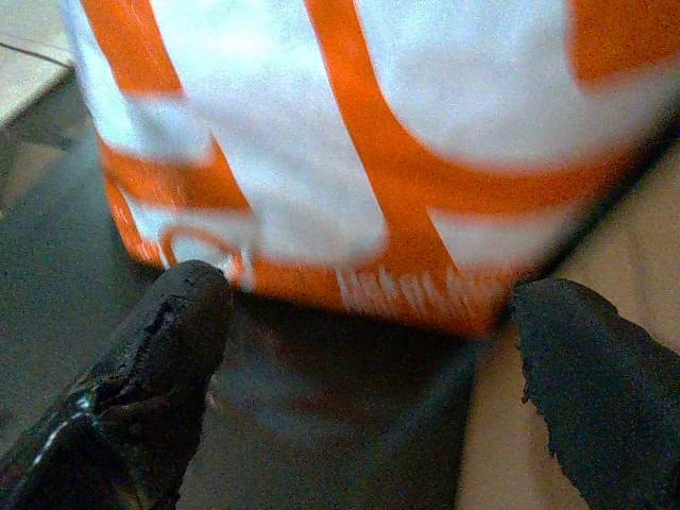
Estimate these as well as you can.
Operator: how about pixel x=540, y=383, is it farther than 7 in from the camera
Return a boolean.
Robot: False
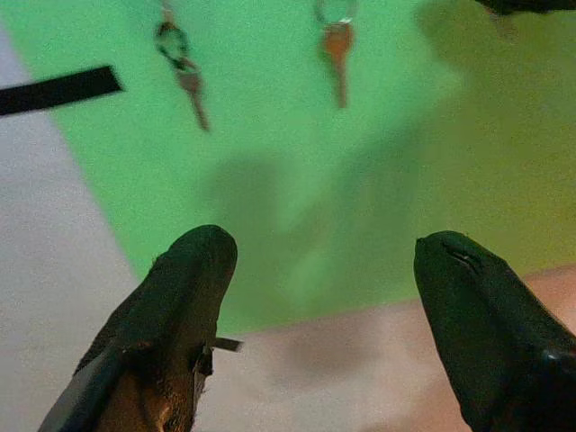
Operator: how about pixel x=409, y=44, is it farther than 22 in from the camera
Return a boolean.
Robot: False
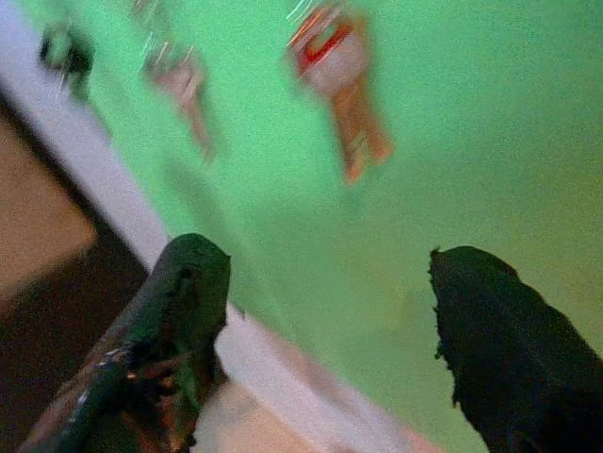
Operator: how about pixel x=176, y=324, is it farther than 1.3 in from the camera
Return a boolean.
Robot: True
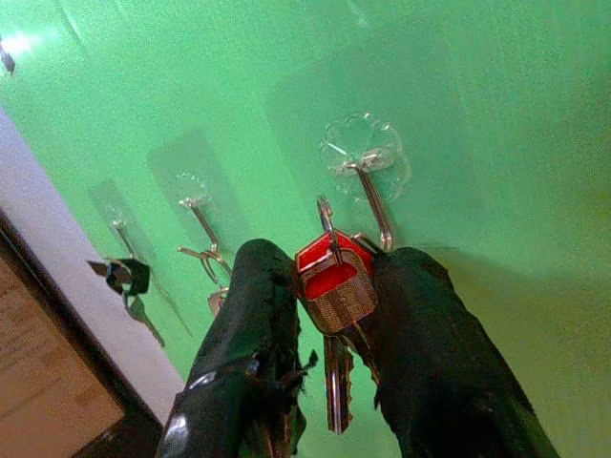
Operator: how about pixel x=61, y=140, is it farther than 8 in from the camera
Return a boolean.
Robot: True
